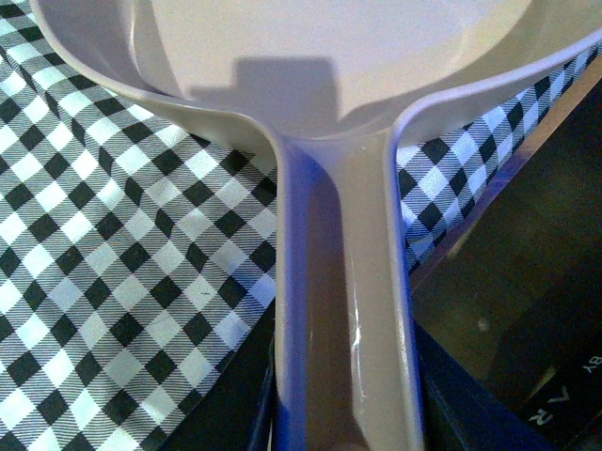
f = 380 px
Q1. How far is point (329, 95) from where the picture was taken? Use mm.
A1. Roughly 166 millimetres.

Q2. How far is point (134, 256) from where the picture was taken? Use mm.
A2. Roughly 155 millimetres.

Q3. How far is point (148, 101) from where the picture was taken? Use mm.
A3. Roughly 106 millimetres.

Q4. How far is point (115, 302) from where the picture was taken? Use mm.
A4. Roughly 151 millimetres.

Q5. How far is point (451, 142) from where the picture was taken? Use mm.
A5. Roughly 163 millimetres.

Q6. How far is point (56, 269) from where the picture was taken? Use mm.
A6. Roughly 157 millimetres.

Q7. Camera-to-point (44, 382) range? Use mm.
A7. Roughly 147 millimetres.

